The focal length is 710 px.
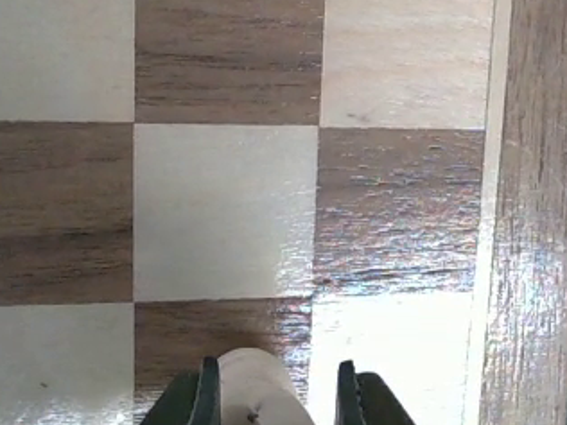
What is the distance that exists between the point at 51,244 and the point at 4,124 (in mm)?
20

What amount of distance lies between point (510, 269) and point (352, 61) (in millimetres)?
49

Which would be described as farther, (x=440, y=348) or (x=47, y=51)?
(x=440, y=348)

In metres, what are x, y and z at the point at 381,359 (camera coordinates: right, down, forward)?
(0.018, 0.026, 0.130)

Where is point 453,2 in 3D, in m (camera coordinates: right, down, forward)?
(0.029, -0.036, 0.119)

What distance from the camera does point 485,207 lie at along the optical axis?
0.420 ft

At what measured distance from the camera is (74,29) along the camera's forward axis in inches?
4.19

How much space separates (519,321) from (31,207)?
0.09 m

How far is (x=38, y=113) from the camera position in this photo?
108 mm

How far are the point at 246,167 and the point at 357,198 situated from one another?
2.0 cm

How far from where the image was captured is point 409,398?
0.13 metres

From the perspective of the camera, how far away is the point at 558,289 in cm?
13.5

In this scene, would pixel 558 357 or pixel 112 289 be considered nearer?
pixel 112 289

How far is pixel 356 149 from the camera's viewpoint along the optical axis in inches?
4.74

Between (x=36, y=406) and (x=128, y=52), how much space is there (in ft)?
0.20

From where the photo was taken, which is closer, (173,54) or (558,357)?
(173,54)

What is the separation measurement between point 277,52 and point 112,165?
0.106 feet

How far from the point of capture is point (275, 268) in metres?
0.12

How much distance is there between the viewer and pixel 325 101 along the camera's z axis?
117 millimetres

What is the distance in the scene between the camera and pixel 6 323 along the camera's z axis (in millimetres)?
114

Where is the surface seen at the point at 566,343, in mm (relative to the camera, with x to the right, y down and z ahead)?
(55, 25, 138)
